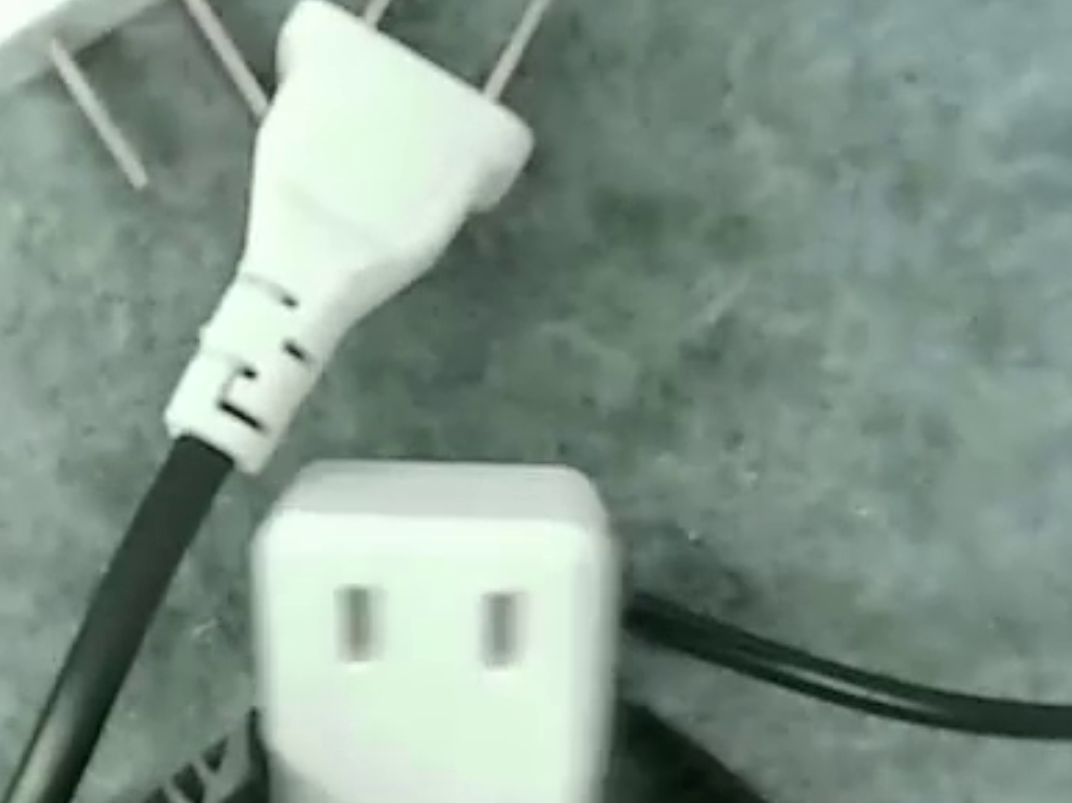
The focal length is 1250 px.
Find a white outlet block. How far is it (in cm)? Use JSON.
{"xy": [440, 598], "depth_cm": 10.3}
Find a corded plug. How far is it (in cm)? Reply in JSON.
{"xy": [384, 151], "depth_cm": 10.8}
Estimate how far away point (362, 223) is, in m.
0.108
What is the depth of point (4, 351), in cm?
12.2
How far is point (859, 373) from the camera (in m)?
0.132
